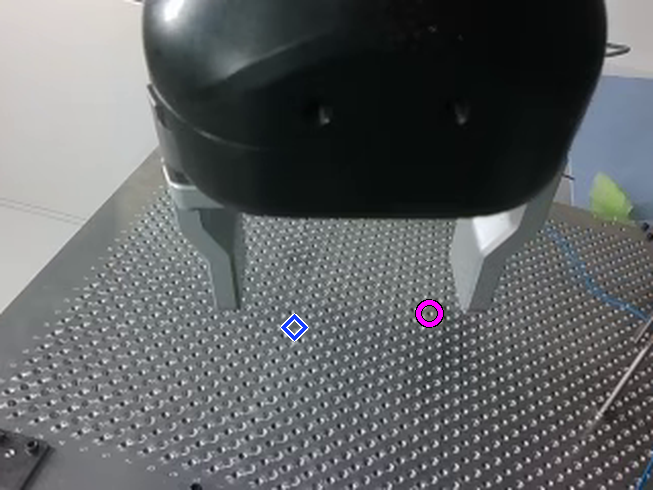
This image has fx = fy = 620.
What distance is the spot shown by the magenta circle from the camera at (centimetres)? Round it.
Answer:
around 75 centimeters
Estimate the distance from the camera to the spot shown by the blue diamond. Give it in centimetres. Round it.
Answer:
around 69 centimeters
